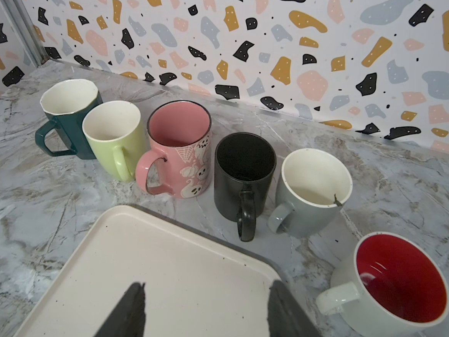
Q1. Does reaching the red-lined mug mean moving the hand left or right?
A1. right

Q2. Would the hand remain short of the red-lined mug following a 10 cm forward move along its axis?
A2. yes

